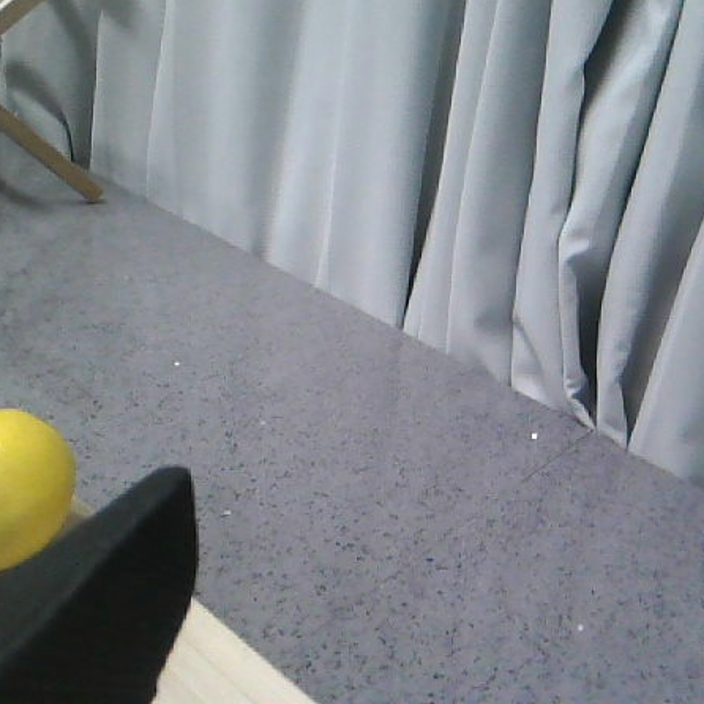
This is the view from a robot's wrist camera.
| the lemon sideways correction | 18.2 cm to the left |
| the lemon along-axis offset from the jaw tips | 17.9 cm |
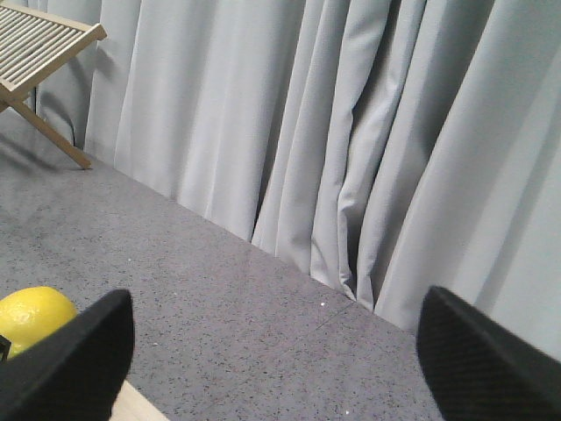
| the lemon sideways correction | 18.8 cm to the left |
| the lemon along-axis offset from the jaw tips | 18.3 cm |
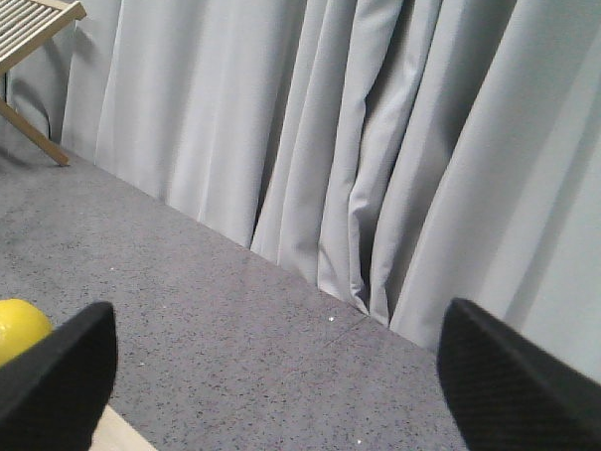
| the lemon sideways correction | 18.5 cm to the left |
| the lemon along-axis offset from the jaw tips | 18.5 cm |
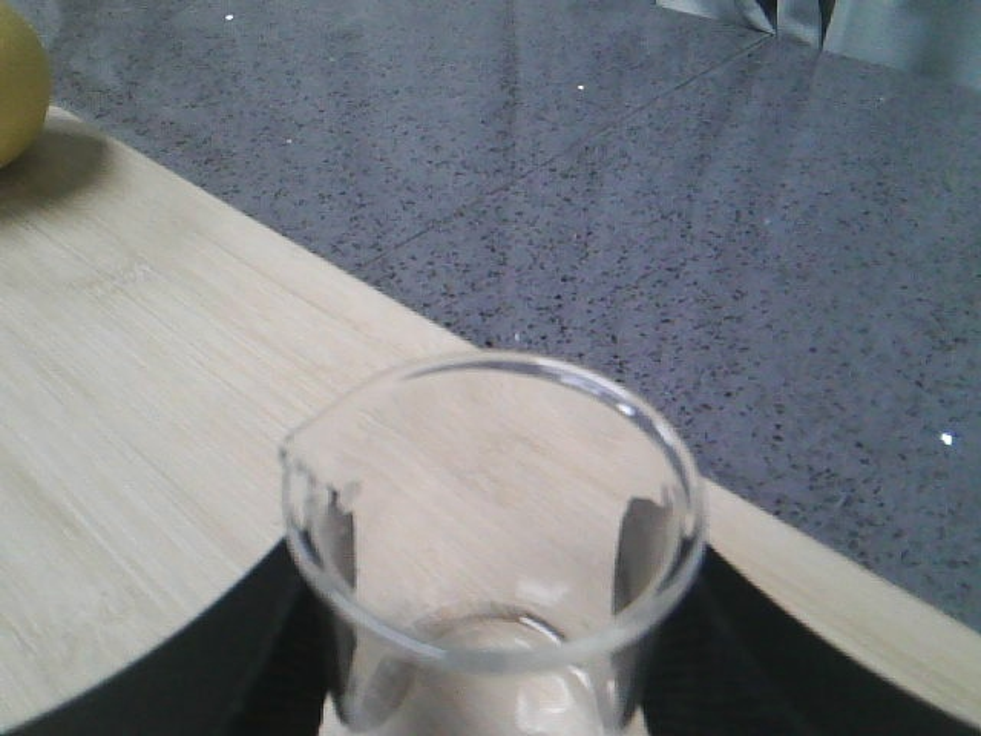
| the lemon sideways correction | 14.7 cm to the left |
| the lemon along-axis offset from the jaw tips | 15.7 cm |
